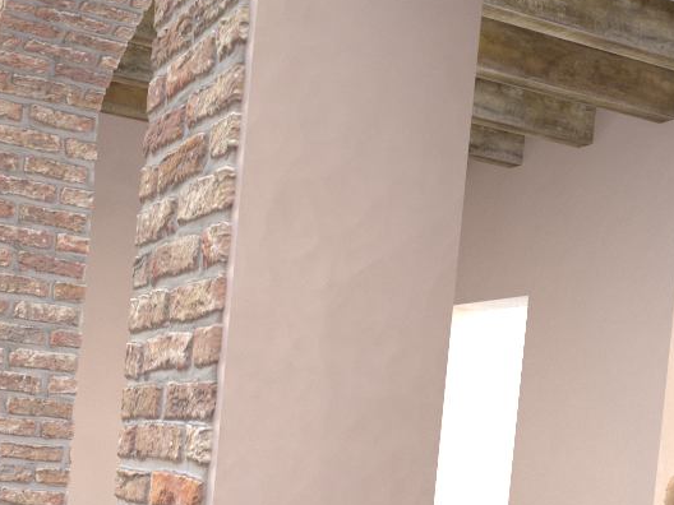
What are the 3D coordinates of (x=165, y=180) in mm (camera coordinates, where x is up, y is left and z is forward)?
(119, 293, 2020)

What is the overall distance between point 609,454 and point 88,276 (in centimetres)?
288

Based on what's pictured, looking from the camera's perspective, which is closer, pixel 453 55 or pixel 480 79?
pixel 453 55

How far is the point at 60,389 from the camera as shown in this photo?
12.5 feet

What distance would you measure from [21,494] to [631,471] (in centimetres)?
270

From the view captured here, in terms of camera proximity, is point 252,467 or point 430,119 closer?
point 252,467

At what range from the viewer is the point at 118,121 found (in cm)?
645

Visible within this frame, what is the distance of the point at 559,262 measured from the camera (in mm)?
5780

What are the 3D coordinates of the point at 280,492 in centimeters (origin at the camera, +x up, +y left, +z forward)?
(-36, 8, 172)

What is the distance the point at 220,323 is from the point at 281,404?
0.15m

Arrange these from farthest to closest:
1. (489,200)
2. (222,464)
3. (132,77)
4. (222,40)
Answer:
(489,200)
(132,77)
(222,40)
(222,464)

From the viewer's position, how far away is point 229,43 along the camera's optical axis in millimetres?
1830

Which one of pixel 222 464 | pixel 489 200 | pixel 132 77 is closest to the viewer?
pixel 222 464

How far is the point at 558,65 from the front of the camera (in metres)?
4.99

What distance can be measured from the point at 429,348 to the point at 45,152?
2341 millimetres

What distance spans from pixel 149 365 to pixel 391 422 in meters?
0.43

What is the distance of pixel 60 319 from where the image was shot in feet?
12.5

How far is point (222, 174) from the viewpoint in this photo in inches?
69.9

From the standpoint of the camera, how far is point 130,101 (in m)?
5.82

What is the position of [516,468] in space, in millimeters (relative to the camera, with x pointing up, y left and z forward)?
(-1075, -901, 5766)

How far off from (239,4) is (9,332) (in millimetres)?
2198

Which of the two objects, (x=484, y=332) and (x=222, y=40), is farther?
(x=484, y=332)

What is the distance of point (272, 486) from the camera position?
1715 millimetres
